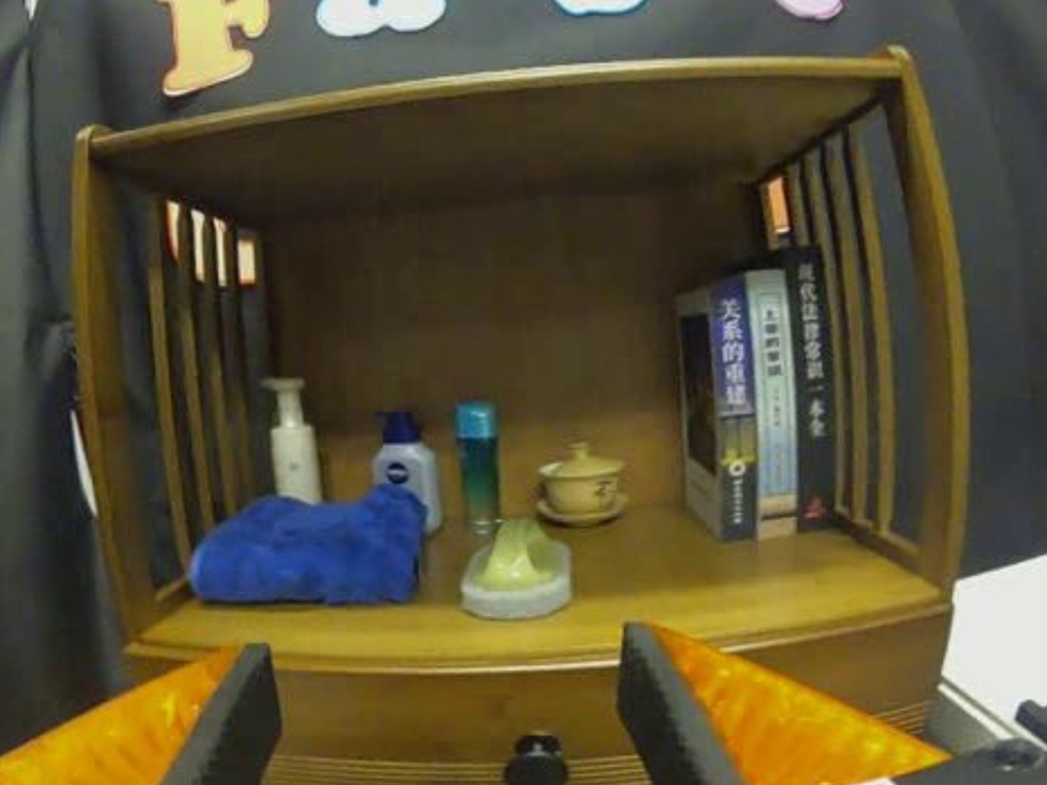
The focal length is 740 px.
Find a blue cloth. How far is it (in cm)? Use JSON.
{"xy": [302, 549], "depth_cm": 54.0}
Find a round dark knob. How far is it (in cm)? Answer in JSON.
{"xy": [534, 774], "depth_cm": 38.6}
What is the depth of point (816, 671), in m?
0.391
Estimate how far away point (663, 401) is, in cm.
78.5
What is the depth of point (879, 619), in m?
0.389
